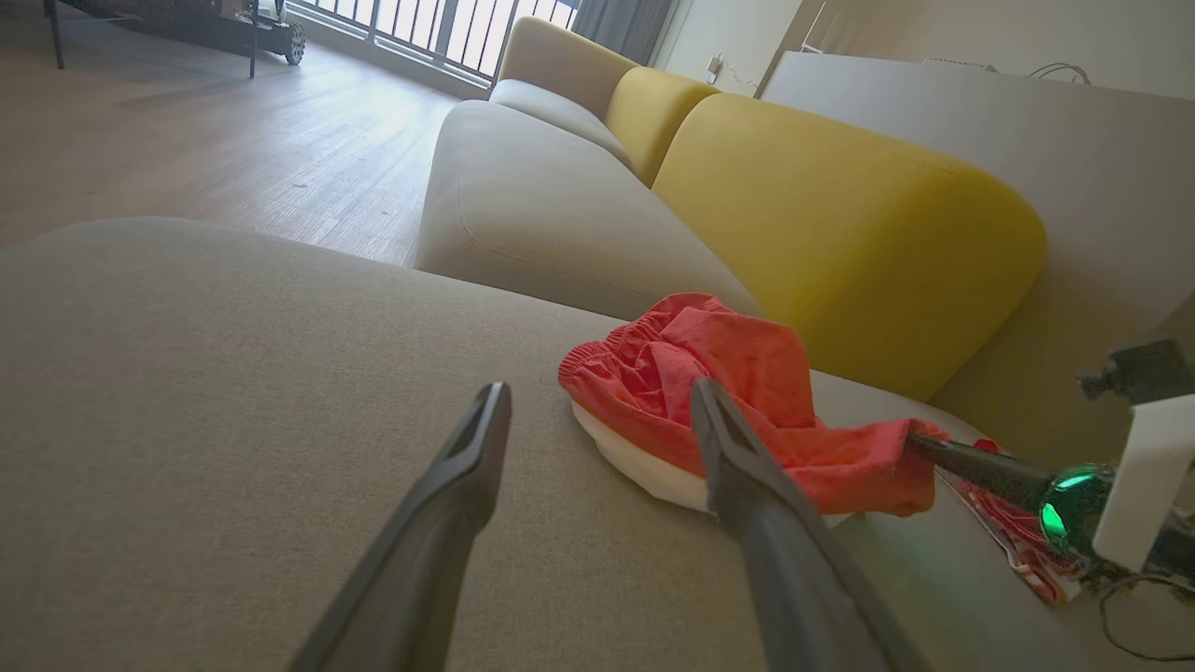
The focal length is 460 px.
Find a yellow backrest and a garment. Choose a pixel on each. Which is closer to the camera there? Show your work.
Yellow backrest: pixel (881, 244), depth ≈ 67.7 cm
Garment: pixel (628, 374), depth ≈ 28.9 cm
Compare the depths: 28.9 < 67.7
Closer: garment
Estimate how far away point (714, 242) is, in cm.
106.5
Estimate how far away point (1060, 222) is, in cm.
69.4
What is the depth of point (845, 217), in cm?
73.7
